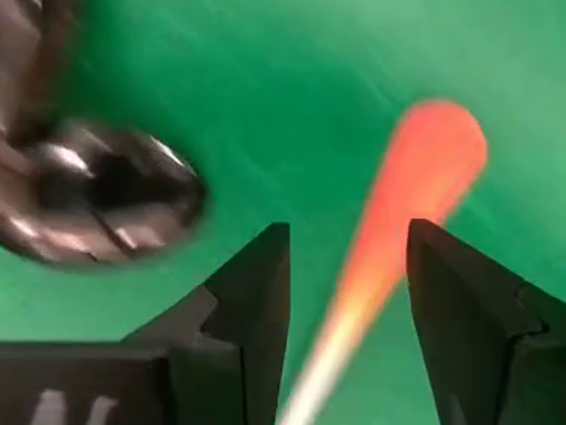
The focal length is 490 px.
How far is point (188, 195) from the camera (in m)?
0.126
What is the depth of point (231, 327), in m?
0.061
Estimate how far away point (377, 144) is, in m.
0.132
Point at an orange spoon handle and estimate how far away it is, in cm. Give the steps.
Pixel: (413, 181)
Edge pixels: (290, 397), (463, 108)
Span in the image = √((463 - 290)² + (397 - 108)²) = 337 px
Actual span ≈ 9.9 cm
Depth = focal length · actual span / span in the image = 490 · 9.9 / 337 = 14.4 cm
